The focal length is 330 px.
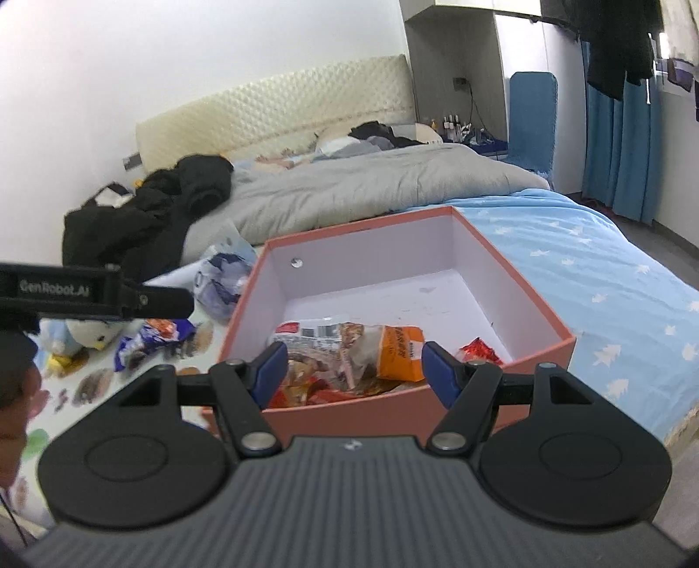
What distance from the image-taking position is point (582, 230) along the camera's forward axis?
57.6 cm

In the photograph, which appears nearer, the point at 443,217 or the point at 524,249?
the point at 443,217

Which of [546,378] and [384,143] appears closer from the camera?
[546,378]

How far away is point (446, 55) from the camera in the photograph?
169.6 cm

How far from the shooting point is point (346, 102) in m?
1.777

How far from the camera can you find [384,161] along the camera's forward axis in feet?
3.378

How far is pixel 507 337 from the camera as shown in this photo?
34.9 cm

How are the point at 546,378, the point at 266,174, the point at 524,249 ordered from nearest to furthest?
the point at 546,378 → the point at 524,249 → the point at 266,174

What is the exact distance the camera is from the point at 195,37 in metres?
1.468

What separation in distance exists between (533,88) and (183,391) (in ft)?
5.910

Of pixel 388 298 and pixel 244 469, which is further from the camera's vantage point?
pixel 388 298

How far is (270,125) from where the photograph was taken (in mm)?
1771

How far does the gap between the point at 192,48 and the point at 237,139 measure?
0.734 m

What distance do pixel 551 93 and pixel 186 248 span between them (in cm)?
163.2

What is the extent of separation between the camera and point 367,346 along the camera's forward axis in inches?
13.43

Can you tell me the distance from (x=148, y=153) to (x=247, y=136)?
69.1 cm

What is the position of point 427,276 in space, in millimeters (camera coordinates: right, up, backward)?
(121, -9, -538)

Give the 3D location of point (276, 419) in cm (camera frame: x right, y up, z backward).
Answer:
(-5.7, -10.7, -21.2)

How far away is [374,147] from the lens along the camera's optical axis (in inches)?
49.47

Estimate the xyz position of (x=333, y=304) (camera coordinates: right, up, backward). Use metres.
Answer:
(-0.035, -0.054, -0.521)

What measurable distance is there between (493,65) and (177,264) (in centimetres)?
184.9

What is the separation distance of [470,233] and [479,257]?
3.8cm

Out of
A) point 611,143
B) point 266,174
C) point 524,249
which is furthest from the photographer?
point 611,143
